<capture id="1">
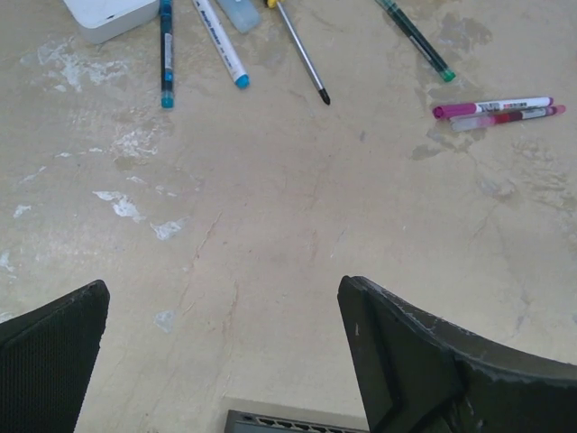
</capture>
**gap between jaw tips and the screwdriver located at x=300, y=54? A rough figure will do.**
0.27 metres

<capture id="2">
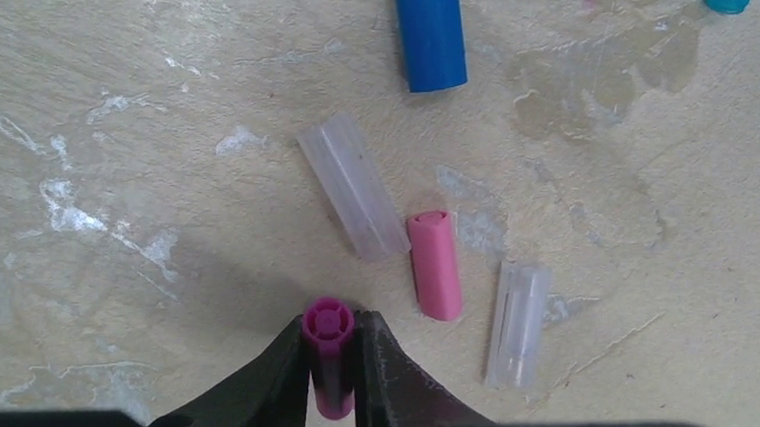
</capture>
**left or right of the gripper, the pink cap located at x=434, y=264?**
Right

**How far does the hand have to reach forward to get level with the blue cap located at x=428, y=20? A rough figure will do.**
0.03 metres

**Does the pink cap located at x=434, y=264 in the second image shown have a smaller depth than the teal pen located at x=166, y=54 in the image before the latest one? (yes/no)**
Yes

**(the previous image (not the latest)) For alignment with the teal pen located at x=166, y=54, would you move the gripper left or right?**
Left

